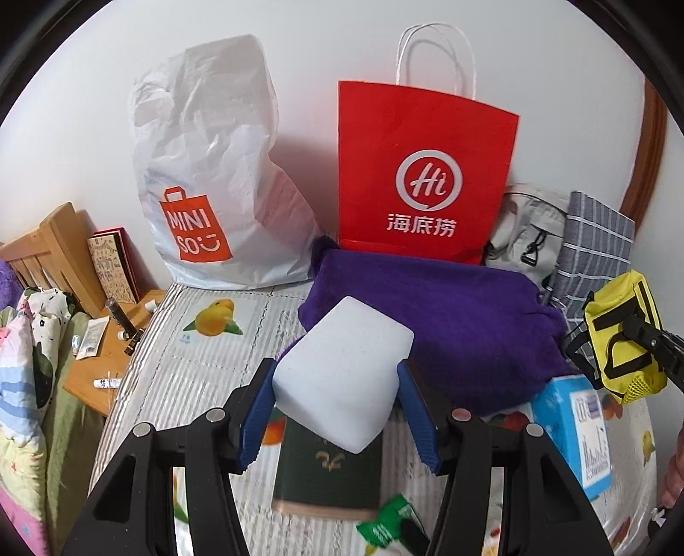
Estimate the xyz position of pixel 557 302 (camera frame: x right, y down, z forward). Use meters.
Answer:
(0.341, 0.008, 0.303)

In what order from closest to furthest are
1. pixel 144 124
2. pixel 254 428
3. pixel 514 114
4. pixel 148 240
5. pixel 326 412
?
pixel 254 428, pixel 326 412, pixel 144 124, pixel 514 114, pixel 148 240

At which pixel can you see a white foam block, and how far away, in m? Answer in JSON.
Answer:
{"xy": [342, 381], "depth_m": 0.102}

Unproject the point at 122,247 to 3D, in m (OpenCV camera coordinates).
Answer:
(-0.556, -0.129, 0.504)

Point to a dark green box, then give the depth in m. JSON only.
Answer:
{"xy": [325, 475], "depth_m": 0.160}

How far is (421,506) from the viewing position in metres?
0.183

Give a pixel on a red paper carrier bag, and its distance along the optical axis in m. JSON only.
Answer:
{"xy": [423, 171], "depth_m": 0.282}

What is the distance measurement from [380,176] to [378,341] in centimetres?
23.9

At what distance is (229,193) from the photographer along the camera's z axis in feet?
0.758

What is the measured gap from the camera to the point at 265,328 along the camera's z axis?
325mm

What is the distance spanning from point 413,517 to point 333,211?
453 millimetres

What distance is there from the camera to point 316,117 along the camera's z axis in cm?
33.8

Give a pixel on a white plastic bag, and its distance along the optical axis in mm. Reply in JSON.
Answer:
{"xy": [214, 171], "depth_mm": 215}

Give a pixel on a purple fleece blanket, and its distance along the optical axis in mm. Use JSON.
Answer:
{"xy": [462, 317], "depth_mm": 338}

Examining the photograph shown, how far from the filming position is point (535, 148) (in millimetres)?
319

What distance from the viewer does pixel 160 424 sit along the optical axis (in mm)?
224

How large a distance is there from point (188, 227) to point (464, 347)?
14.31 inches

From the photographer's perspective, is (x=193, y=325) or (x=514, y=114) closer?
(x=514, y=114)

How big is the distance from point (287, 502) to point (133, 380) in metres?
0.262

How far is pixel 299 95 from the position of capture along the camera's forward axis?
12.36 inches

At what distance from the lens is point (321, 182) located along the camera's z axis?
0.412 meters

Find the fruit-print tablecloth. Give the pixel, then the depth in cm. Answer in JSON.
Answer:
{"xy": [180, 377], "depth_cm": 27.0}

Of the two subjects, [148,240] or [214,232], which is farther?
[148,240]
